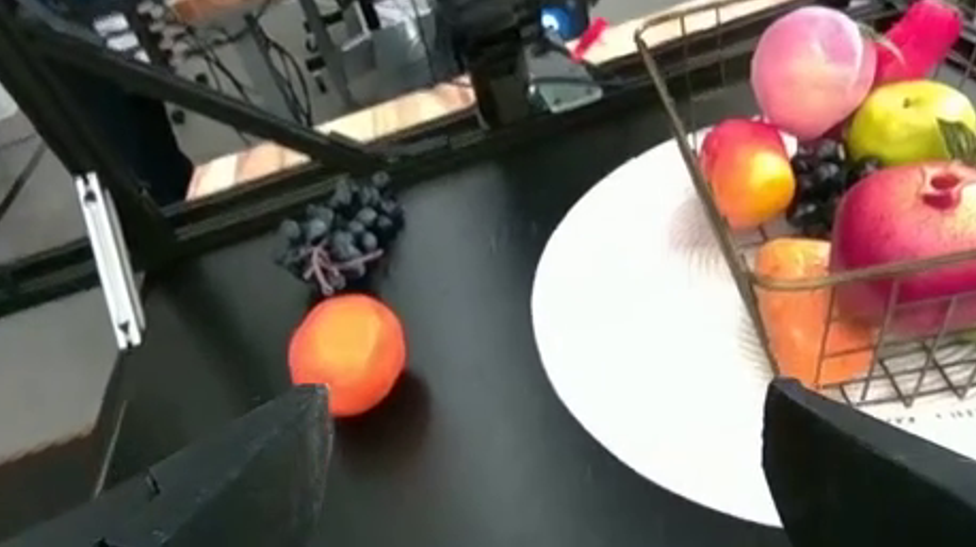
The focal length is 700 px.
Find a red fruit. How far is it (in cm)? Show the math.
Location: (917, 41)
Edge pixels: (879, 85), (952, 7)
Size in pixels = sqrt((952 - 879)^2 + (85 - 7)^2) = 107 px
Actual size ≈ 6.3 cm
Depth = focal length * actual size / size in pixels = 700 * 6.3 / 107 = 41.2 cm
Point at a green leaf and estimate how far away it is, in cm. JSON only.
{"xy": [964, 139], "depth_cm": 38.6}
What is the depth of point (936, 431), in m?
0.33
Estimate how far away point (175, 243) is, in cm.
63.9
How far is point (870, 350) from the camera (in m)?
0.32
